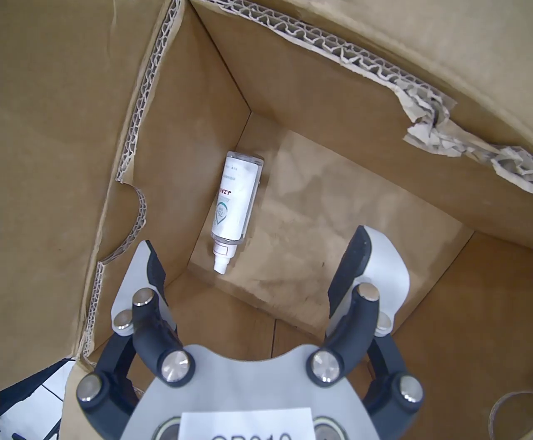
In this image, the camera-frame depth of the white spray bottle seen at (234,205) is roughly 21 centimeters.
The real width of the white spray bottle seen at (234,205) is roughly 4 centimeters.
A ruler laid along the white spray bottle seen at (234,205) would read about 14 centimeters.
